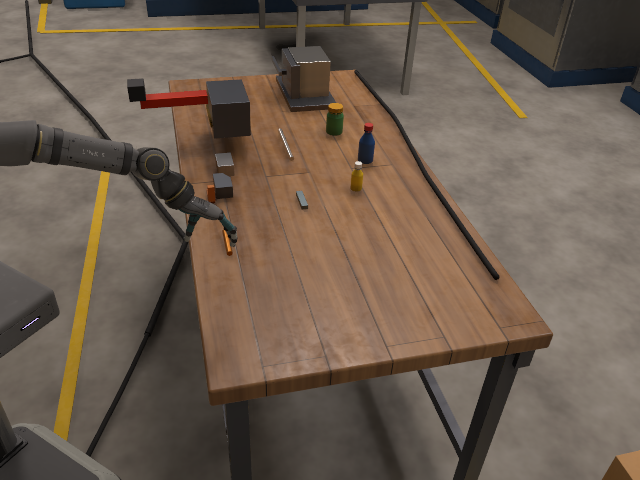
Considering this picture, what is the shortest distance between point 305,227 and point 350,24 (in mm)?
4468

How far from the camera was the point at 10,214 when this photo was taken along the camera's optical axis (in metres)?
3.104

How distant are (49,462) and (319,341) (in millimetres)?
971

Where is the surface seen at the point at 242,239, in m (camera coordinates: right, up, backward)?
(-0.210, 0.001, -1.638)

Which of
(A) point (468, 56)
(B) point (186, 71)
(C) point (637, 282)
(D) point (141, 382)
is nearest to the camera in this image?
(D) point (141, 382)

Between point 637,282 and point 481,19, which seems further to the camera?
point 481,19

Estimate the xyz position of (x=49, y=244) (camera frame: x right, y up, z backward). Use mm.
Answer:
(-1309, -22, -2925)

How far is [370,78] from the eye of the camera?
4.699m

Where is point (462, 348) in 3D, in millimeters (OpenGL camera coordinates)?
(320, -244, -1358)

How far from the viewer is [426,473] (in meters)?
2.044

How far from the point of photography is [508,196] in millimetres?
3438

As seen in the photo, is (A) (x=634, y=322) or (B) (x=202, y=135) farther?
(A) (x=634, y=322)

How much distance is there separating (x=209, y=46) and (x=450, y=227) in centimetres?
395.2

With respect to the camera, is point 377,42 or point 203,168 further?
point 377,42

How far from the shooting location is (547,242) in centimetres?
310.8

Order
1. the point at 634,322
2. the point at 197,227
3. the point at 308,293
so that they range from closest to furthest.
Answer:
1. the point at 308,293
2. the point at 197,227
3. the point at 634,322

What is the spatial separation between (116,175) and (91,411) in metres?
1.632

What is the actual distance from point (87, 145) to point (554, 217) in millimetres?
2775

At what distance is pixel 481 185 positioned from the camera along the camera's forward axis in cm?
352.0

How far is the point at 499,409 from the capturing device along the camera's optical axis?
1.612 m

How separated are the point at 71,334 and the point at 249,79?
127.1cm

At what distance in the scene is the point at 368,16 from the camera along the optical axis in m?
5.911

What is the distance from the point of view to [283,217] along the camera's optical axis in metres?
1.726
